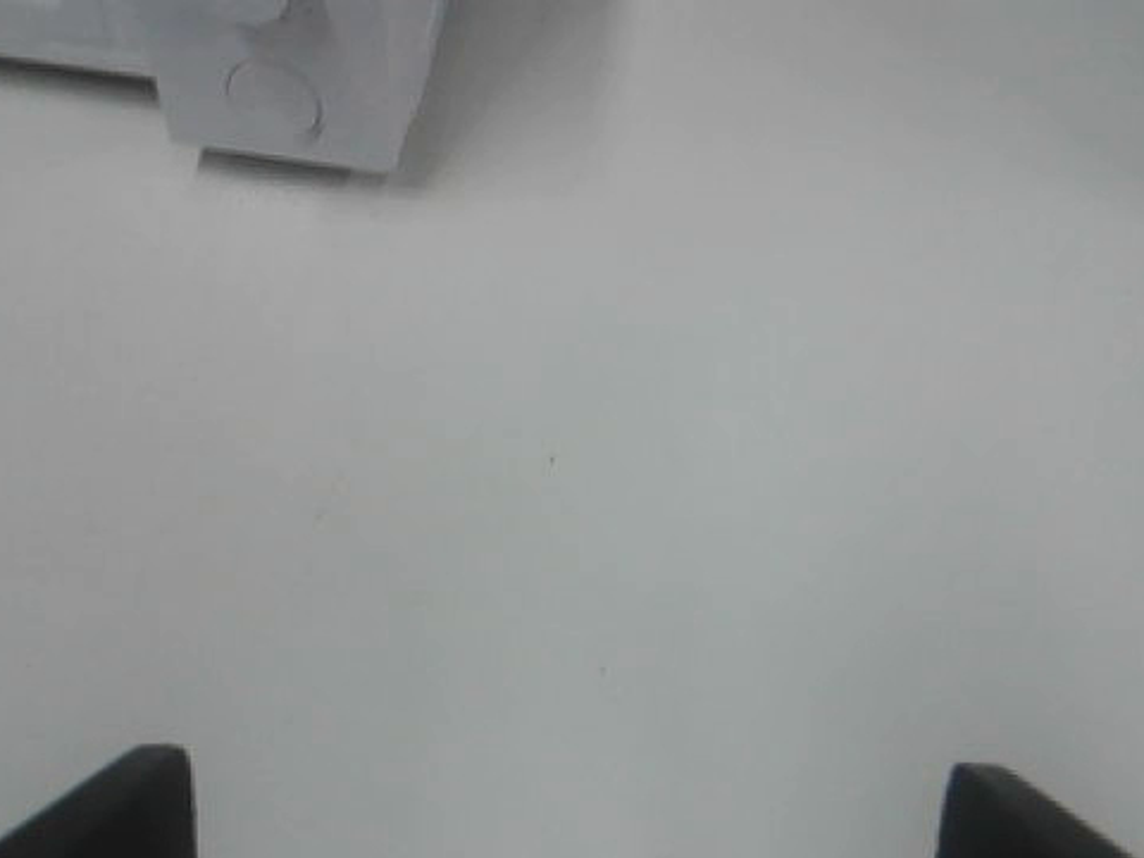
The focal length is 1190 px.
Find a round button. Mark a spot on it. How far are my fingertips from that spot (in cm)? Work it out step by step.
Where the fingertips would meet: at (582, 837), depth ≈ 12.0 cm
Round button: at (270, 94), depth ≈ 45.2 cm
Forward = object depth − fingertip depth = 45.2 − 12.0 = 33.2 cm
Right of the fingertips ≈ -11.7 cm
Down from the fingertips ≈ -19.5 cm
Total distance = √(forward² + right² + down²) = √(33.2² + (-11.7)² + (-19.5)²) = 40.2 cm
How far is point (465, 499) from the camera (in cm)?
42.9
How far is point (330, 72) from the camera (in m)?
0.442
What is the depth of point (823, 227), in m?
0.511
